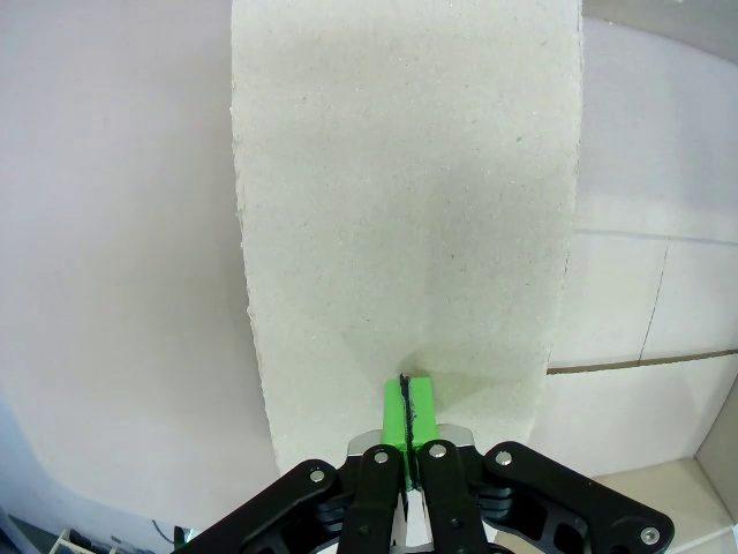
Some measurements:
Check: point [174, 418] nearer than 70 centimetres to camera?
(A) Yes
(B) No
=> (A) Yes
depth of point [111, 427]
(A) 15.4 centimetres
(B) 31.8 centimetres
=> (B) 31.8 centimetres
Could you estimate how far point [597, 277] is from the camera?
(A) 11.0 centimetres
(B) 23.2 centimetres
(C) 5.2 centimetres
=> (B) 23.2 centimetres
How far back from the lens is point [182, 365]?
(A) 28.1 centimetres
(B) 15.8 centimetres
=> (A) 28.1 centimetres
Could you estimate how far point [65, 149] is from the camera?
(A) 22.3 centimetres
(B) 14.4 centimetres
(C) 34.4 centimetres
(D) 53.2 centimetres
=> (A) 22.3 centimetres
